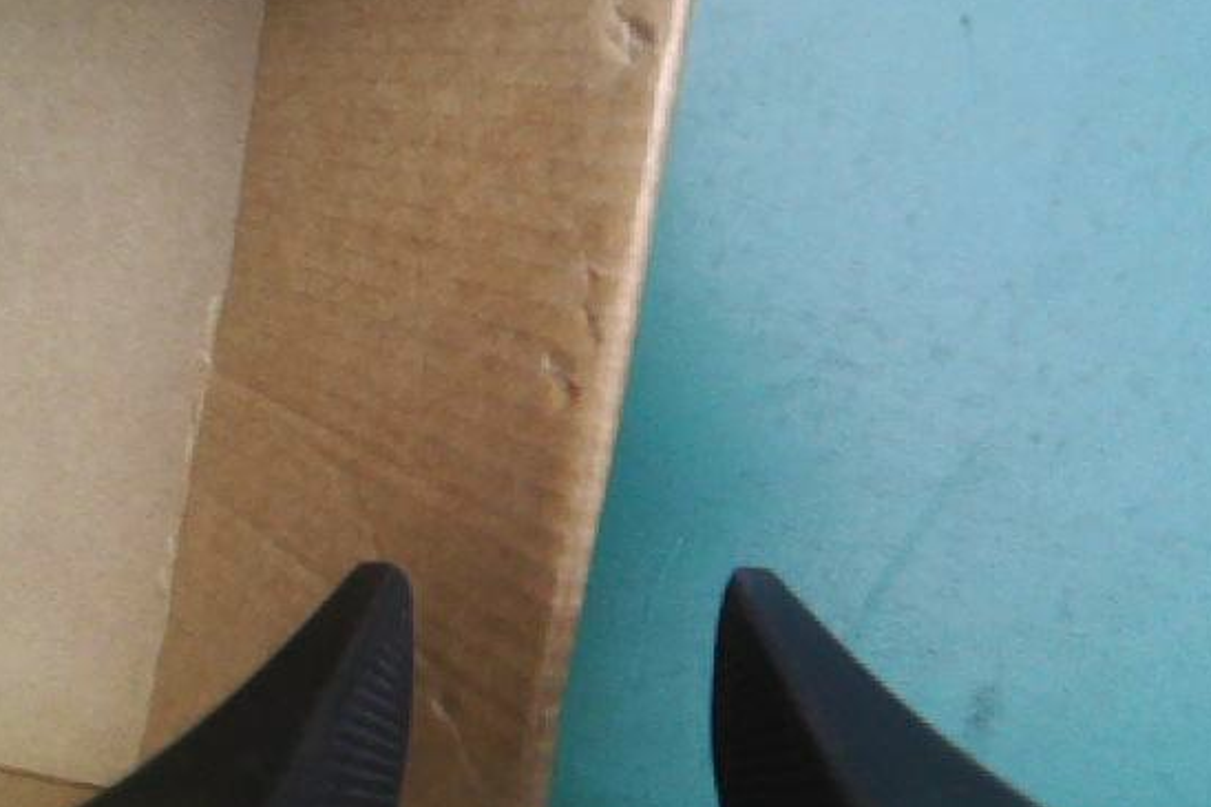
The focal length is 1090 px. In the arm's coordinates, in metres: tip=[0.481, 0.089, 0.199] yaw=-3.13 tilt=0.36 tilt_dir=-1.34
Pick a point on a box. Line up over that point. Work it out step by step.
Box: at (118, 308)
Spot straight below the gripper: (562, 644)
Offset right in the picture ≈ -0.101 m
Offset up in the picture ≈ 0.038 m
Picture right, in the arm's axes = (cos(yaw), sin(yaw)) = (cos(-3.13), sin(-3.13)) = (-1.000, -0.012)
Picture up, in the arm's axes = (-sin(yaw), cos(yaw)) = (0.012, -1.000)
Move = offset right * picture right + offset up * picture up = -0.101 * (-1.000, -0.012) + 0.038 * (0.012, -1.000) = (0.101, -0.037) m
New position = tip + move = (0.481, 0.089) + (0.101, -0.037) = (0.582, 0.052) m
Length of the move = sqrt(0.101^2 + (-0.037)^2) = 0.108 m
Lined up before moving (within 0.02 m)? 0.108 >= 0.02, so no
